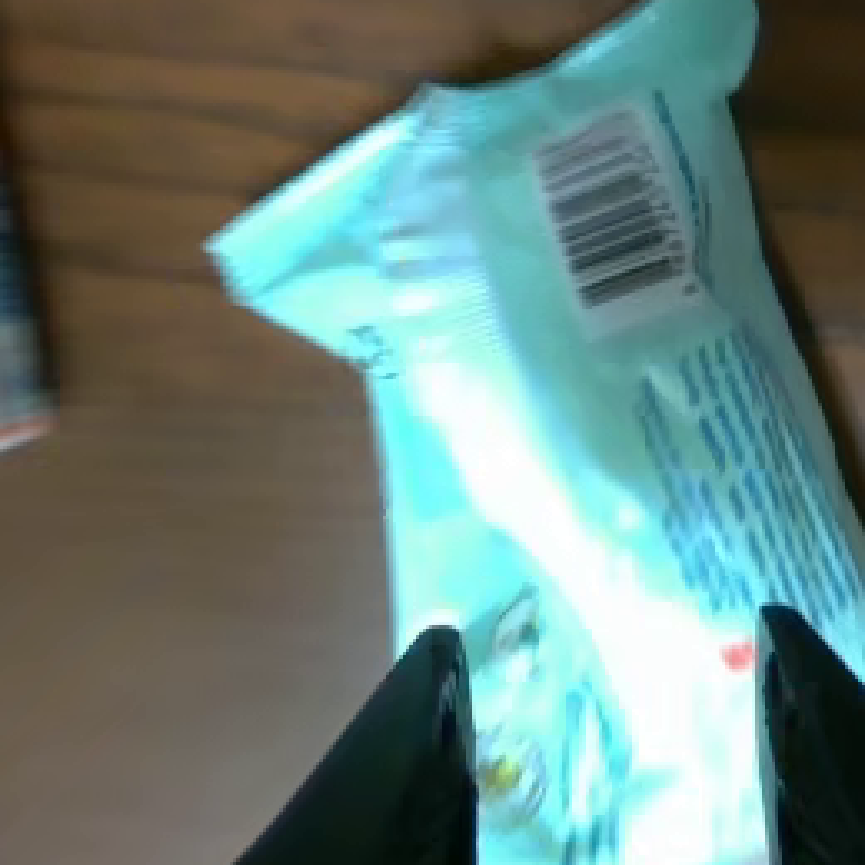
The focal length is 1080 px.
(1) A crop window starts centred on the image; to move it farther from the barcode, should it slide left or right?
Solution: Left.
(2) If the barcode were pushed to the right in the image, would it end up nearer the photo's centre?
Solution: No.
